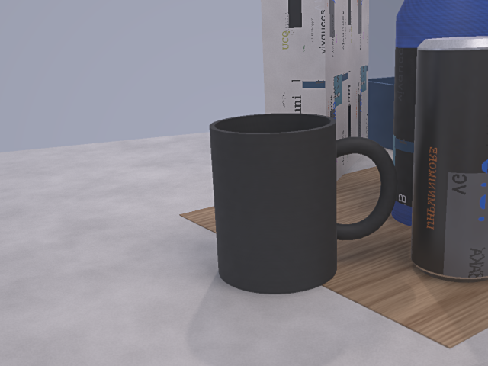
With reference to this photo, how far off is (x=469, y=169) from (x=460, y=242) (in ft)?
0.136

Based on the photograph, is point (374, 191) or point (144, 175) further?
point (144, 175)

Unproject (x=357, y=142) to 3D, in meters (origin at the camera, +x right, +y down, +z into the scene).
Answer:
(0.066, -0.024, 0.329)

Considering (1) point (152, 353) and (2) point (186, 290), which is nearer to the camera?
(1) point (152, 353)

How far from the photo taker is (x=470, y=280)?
1.047 feet

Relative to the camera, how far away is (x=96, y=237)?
426mm

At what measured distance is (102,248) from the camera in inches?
15.89

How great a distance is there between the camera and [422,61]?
307mm

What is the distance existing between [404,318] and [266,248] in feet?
0.262

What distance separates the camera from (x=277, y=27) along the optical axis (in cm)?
48.6

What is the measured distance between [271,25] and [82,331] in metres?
0.308

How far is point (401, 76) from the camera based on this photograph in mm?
398

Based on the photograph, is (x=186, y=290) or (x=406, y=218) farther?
(x=406, y=218)

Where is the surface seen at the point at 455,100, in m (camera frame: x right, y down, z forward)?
(0.110, -0.043, 0.294)

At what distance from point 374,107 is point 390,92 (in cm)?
4.3

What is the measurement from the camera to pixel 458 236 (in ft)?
1.023

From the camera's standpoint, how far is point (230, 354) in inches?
10.40

